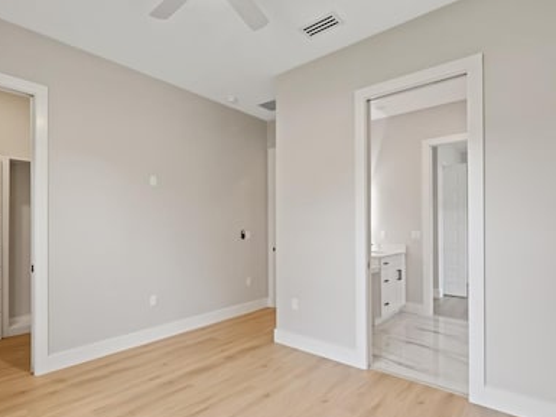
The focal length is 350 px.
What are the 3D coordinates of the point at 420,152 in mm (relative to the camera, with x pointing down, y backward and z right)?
(-771, -5118, 1928)

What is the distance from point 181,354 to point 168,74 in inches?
112

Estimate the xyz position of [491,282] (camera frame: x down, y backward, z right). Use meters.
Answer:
(0.49, -2.49, 1.40)

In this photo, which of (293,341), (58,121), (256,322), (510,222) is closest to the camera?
(510,222)

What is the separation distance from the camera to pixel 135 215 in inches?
138

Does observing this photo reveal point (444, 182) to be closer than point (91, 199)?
No

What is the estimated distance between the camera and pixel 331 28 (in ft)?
9.60

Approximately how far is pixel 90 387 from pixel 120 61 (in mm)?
2907

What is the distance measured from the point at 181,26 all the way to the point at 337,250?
2.31 metres

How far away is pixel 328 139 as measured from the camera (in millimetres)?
3399

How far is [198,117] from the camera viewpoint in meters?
4.24

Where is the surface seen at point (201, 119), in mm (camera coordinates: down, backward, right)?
(-1095, -4281, -964)

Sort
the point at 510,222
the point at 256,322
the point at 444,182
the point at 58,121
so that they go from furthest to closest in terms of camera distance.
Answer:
1. the point at 444,182
2. the point at 256,322
3. the point at 58,121
4. the point at 510,222

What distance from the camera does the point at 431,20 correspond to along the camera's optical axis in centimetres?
281

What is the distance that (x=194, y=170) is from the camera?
418cm

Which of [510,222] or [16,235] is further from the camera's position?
[16,235]

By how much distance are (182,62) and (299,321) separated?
2790mm

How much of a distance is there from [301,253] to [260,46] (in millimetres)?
1965

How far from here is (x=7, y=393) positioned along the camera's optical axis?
238 cm

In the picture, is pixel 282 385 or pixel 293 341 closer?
pixel 282 385

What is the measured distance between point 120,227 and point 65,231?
0.53 metres

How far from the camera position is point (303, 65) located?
11.7 ft

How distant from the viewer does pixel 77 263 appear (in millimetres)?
3016
